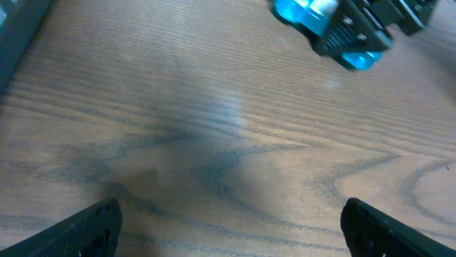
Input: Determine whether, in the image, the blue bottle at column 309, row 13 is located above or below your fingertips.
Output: above
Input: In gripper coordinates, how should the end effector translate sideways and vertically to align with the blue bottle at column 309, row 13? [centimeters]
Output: 8.7cm right, then 7.5cm up
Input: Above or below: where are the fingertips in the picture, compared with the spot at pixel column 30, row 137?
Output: below
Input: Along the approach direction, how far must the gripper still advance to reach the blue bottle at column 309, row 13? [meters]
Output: 0.207m
